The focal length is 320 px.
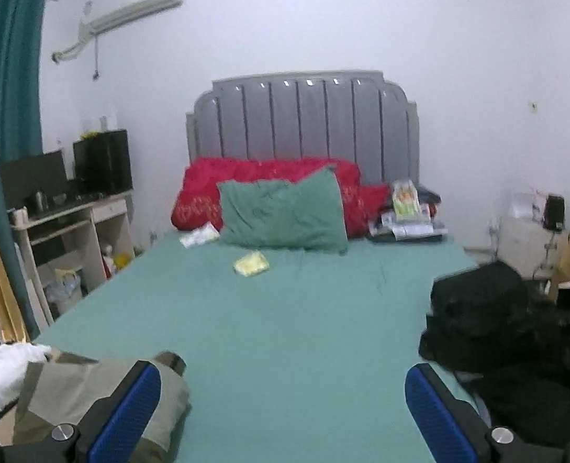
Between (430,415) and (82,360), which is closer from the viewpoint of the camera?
(430,415)

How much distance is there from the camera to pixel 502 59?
5.382ft

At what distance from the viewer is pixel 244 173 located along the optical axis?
1.758 meters

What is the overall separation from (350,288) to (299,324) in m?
0.258

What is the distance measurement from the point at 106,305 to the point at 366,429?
0.902 metres

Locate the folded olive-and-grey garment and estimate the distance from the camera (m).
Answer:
(65, 387), 0.437 m

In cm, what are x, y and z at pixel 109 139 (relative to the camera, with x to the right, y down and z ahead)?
(-113.5, -64.4, 184.0)

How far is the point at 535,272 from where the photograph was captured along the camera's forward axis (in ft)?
5.290

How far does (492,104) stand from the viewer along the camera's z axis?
5.733ft

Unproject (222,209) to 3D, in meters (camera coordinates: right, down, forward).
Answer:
(-0.316, -0.116, 1.614)

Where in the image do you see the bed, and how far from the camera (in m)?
(297, 330), 0.783 m

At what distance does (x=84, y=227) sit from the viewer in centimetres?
182.5

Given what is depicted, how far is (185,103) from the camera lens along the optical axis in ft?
6.585

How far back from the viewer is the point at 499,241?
1.923 meters

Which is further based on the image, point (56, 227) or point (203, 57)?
point (203, 57)

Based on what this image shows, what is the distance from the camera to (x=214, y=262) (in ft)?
4.281

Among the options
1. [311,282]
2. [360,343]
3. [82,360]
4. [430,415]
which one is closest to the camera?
[430,415]

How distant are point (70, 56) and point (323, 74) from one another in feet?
6.646

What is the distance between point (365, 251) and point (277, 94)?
1.176m
